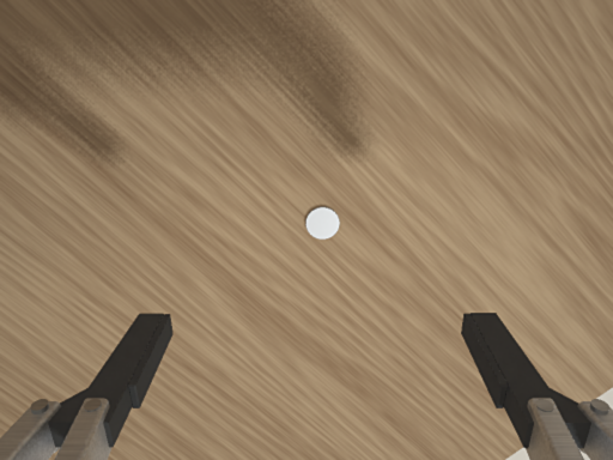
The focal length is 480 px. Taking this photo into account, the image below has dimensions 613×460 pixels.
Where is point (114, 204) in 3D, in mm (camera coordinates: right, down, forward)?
(-104, -14, 263)

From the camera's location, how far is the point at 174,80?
24.1 cm

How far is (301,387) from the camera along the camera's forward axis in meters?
0.304

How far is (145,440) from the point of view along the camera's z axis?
31.9 cm

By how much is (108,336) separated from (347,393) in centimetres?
15.1

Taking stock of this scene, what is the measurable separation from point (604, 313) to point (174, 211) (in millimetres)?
256

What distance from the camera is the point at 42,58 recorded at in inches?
9.34

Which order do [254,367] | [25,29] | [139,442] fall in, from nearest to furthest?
[25,29]
[254,367]
[139,442]

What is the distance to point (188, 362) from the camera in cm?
29.8

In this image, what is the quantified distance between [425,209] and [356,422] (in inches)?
5.84

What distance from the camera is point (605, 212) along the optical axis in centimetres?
26.4

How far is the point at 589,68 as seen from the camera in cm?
23.9

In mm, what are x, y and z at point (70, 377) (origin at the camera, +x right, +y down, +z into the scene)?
(-148, 92, 302)

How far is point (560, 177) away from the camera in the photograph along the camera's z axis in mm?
257

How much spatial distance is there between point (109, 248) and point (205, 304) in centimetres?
6.2

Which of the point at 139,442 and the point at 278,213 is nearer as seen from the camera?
the point at 278,213

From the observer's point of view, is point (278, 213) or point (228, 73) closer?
point (228, 73)

